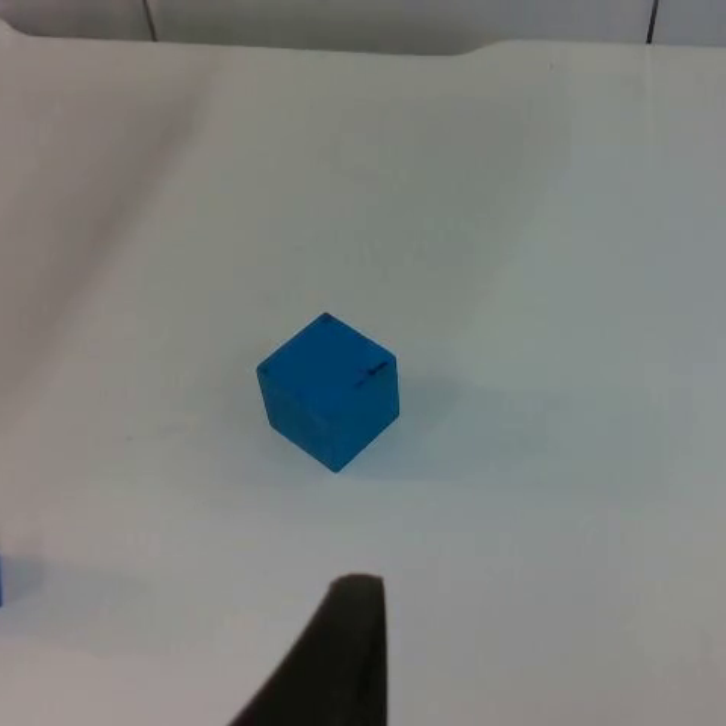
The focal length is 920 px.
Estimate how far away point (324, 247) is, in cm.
57.7
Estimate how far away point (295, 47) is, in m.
0.757
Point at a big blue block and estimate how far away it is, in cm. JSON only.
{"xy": [327, 392], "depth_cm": 43.7}
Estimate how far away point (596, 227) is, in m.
0.586
